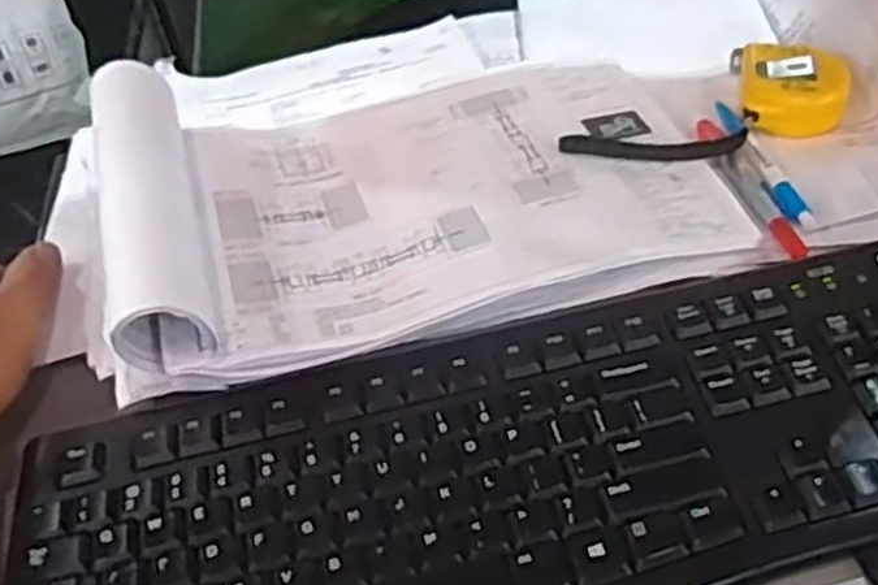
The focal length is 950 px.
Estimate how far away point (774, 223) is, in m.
0.515
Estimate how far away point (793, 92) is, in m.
0.569
